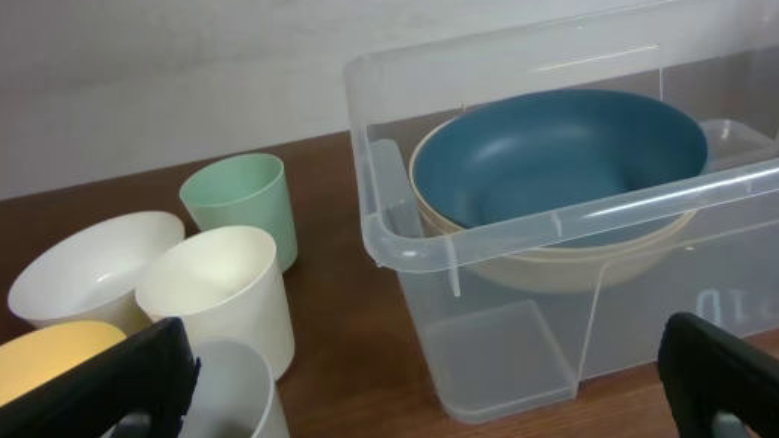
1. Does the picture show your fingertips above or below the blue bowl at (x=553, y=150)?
below
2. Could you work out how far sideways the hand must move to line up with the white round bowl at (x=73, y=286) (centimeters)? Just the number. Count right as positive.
-29.2
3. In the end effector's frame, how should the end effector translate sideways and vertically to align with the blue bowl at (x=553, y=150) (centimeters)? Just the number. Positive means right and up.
(10.6, -10.3)
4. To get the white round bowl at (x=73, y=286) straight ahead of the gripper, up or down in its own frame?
down
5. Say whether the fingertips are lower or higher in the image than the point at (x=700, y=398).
higher
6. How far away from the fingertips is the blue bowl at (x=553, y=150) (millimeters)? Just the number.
356
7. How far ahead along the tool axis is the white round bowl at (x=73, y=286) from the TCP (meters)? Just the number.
0.241
